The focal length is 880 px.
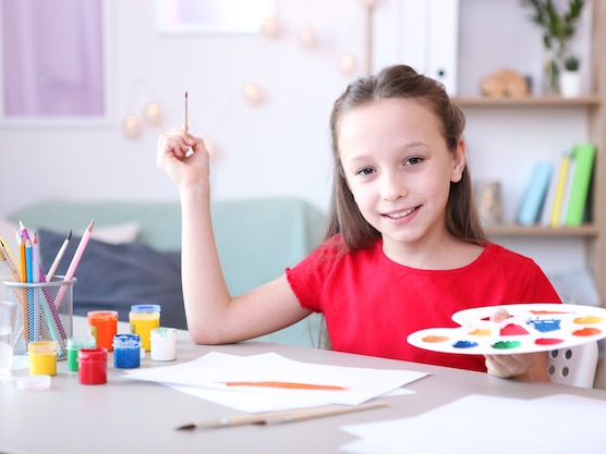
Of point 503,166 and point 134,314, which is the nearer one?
point 134,314

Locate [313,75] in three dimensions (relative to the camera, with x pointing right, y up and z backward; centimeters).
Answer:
(4, 54, -316)

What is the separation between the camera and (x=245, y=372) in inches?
45.3

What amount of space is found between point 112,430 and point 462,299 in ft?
2.25

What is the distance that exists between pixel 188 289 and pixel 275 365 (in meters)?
0.30

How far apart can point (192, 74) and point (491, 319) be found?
2.32 meters

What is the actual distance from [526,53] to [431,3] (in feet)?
1.31

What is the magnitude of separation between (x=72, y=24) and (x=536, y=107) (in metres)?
1.75

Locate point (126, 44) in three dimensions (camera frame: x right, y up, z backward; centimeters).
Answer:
(-66, 68, -328)

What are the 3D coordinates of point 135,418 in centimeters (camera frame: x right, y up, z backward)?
(-18, -21, -95)

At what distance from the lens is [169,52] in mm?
3258

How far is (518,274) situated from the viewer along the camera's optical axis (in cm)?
142

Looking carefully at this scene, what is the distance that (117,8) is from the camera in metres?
3.27

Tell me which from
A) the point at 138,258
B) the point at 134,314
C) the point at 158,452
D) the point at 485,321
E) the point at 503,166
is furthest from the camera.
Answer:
the point at 503,166

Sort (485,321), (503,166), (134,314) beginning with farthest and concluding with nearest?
(503,166) → (134,314) → (485,321)

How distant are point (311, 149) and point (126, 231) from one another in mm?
720

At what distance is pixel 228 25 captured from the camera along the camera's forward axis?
10.5ft

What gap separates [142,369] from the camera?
3.87ft

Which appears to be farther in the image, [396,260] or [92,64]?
[92,64]

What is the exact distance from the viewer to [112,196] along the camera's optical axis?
3.34 m

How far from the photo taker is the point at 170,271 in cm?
273

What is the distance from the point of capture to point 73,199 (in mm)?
3386

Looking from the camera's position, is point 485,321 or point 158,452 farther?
point 485,321
